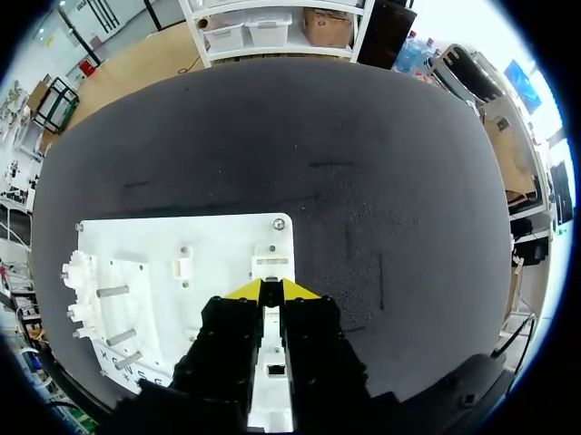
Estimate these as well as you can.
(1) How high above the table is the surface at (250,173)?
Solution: 0.000 metres
